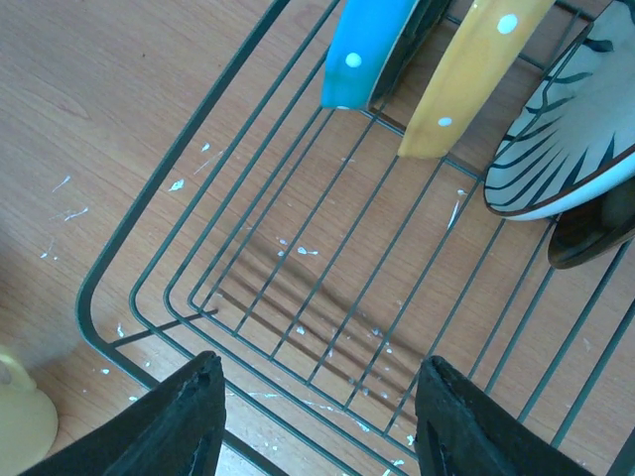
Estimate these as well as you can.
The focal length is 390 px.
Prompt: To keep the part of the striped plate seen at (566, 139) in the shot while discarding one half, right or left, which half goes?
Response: left

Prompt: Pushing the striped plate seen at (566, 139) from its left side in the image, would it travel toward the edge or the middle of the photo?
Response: the edge

